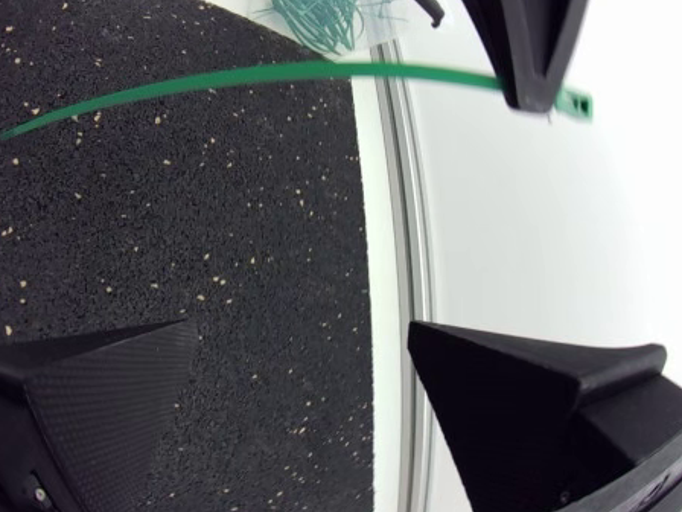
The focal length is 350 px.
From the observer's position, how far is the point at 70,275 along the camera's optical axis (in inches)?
6.85

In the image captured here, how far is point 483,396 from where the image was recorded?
0.216ft

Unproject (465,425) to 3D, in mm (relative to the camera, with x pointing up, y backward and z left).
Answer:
(-41, -72, -30)

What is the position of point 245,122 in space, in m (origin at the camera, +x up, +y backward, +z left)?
(0.122, -0.293, 0.086)

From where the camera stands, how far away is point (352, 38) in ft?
1.225

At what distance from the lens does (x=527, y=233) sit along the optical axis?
0.398 m

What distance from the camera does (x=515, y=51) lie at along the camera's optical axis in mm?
65

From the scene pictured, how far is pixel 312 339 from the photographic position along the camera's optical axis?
329mm

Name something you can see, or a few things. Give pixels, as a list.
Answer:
- tie (232,81)

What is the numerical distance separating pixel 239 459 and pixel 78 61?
0.351 m

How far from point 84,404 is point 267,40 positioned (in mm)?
384

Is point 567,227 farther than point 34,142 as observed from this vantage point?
Yes

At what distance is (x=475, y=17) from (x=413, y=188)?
0.396m

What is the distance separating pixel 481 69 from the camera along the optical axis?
0.427 metres

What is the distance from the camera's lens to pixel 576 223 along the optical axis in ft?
1.159

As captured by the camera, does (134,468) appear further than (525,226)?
No

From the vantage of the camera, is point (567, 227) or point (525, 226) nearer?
point (567, 227)

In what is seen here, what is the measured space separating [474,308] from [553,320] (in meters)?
0.114
